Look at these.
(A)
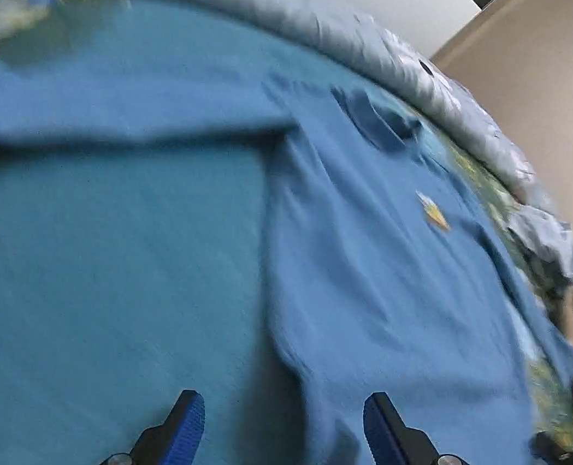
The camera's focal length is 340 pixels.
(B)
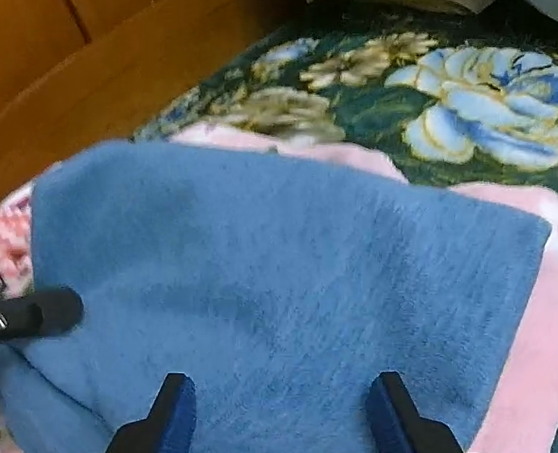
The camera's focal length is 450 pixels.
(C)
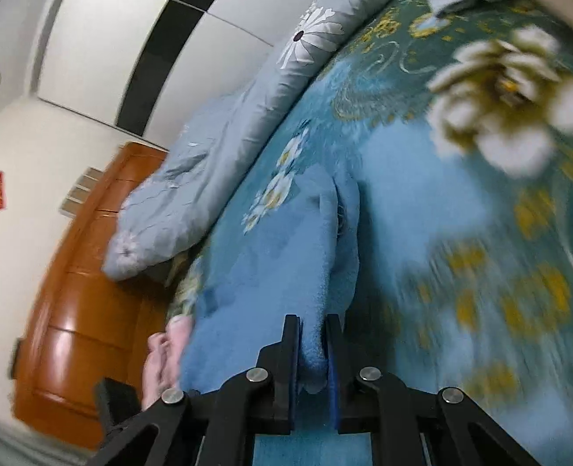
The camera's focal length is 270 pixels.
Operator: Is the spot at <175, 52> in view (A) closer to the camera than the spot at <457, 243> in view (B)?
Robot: nope
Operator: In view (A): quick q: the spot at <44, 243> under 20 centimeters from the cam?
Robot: yep
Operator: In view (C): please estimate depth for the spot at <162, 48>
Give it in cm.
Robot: 136.7 centimeters
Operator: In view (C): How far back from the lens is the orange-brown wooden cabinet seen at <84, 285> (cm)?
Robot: 88.4 centimeters
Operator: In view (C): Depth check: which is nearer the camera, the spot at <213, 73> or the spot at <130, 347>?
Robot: the spot at <130, 347>
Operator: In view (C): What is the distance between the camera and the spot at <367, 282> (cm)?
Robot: 19.8 centimeters
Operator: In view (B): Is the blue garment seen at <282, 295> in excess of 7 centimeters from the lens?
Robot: yep
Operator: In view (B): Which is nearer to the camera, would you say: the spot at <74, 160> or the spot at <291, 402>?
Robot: the spot at <291, 402>
